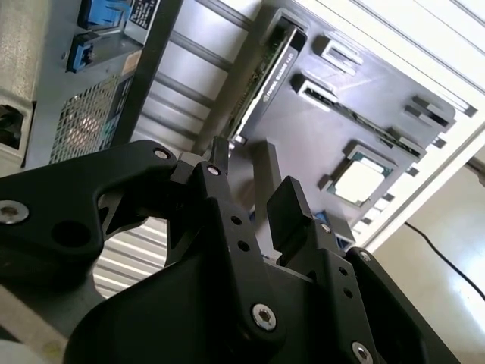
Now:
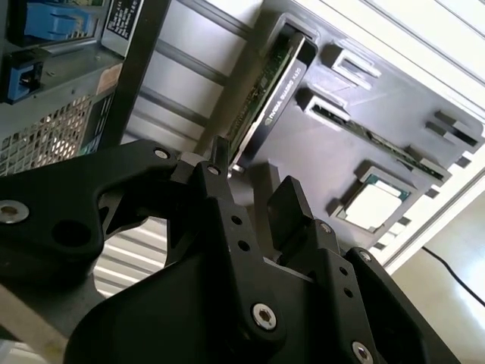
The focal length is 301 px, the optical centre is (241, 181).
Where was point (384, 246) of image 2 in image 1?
[371, 221]
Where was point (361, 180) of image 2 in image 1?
[349, 157]
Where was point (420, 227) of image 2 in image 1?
[402, 204]
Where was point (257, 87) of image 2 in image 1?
[257, 71]
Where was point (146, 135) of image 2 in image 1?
[159, 115]
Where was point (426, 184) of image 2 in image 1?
[406, 162]
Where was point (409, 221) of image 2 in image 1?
[393, 197]
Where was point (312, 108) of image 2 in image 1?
[305, 91]
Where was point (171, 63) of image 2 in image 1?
[183, 51]
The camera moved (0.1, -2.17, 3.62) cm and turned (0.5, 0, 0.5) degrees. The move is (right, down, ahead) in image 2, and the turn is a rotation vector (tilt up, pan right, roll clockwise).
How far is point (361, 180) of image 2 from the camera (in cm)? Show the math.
Match in image 1: (349, 157)
Lens distortion: small
Without the rotation = (349, 157) rotated by (-0.5, 0, -0.5) degrees = (349, 159)
Shift in y = 159 − 180 = -21 px
Pixels from centre = 159 − 181 = -22 px
Depth = (focal length × move down − pixels from centre × move ahead) / shift = (301 × (-2.17) − (-22) × 3.62) / (-21) = (-653.17 − (-79.64)) / (-21) = -573.53 / (-21) = 27.3 cm
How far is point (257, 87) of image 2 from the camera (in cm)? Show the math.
Match in image 1: (257, 71)
Lens distortion: small
Without the rotation = (257, 71) rotated by (-0.5, 0, -0.5) degrees = (256, 74)
Shift in y = 74 − 87 = -13 px
Pixels from centre = 74 − 181 = -107 px
Depth = (focal length × move down − pixels from centre × move ahead) / shift = (301 × (-2.17) − (-107) × 3.62) / (-13) = (-653.17 − (-387.34)) / (-13) = -265.83 / (-13) = 20.4 cm
